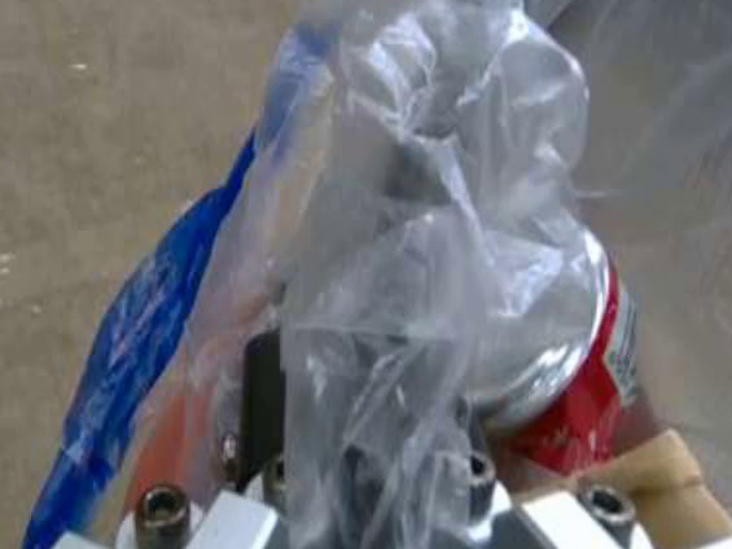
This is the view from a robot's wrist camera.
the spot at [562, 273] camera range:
12 centimeters
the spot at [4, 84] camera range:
57 centimeters
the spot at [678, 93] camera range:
17 centimeters
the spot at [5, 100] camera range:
56 centimeters
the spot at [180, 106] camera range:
67 centimeters
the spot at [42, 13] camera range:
64 centimeters
